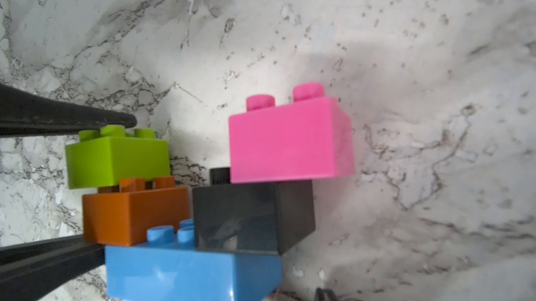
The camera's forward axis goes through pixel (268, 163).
> Report the vector from the camera to the blue bar as three numbers in m, with axes x right, y down, z forward.
(-0.029, 0.034, 0.083)
